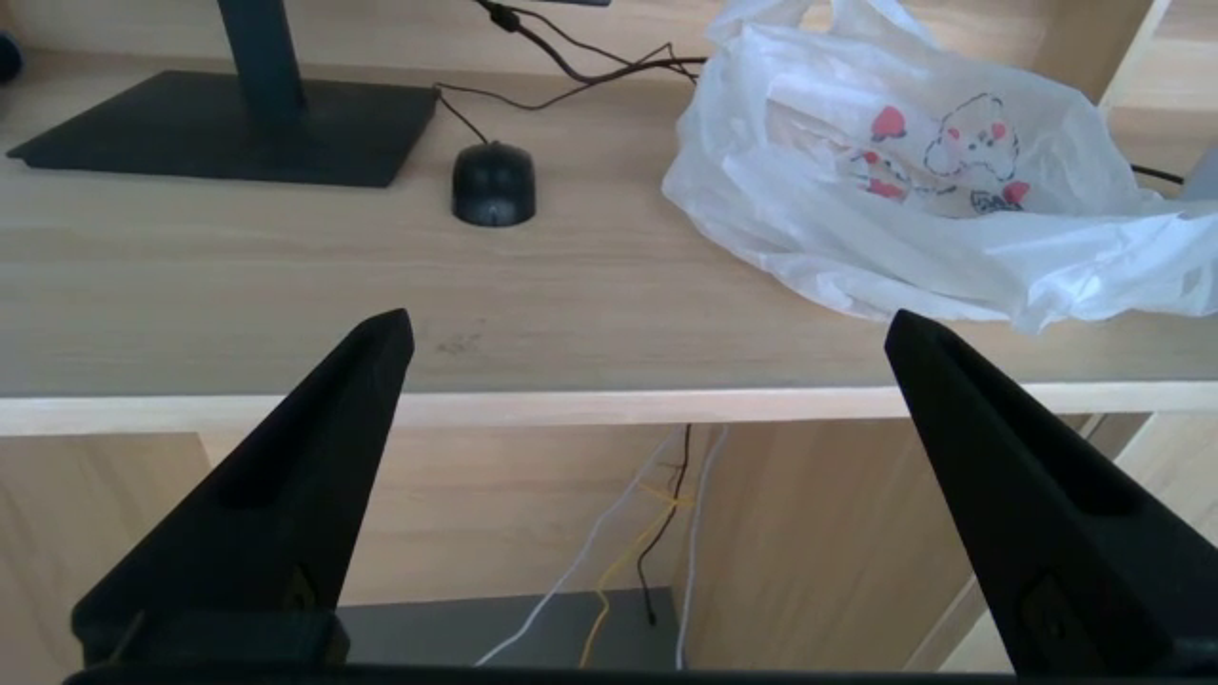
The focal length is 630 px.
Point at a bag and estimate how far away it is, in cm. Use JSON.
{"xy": [914, 162], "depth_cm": 47.5}
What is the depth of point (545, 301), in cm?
31.0
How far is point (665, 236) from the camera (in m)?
0.375
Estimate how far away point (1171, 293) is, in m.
0.245
